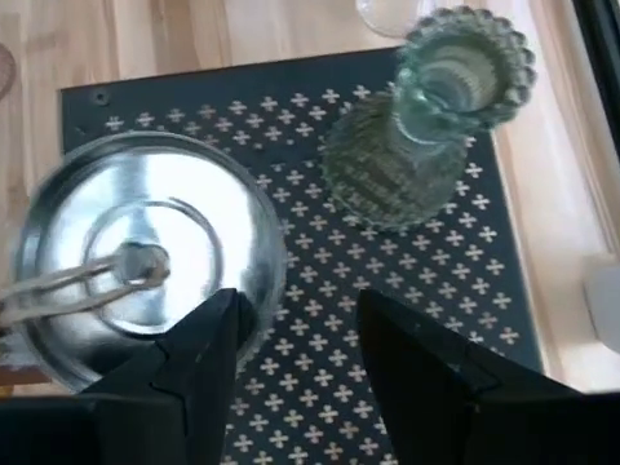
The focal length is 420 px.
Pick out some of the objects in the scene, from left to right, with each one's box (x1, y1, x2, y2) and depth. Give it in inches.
black patterned mat: [62, 50, 540, 465]; 7.6 in
green glass vase: [323, 6, 536, 230]; 6.5 in

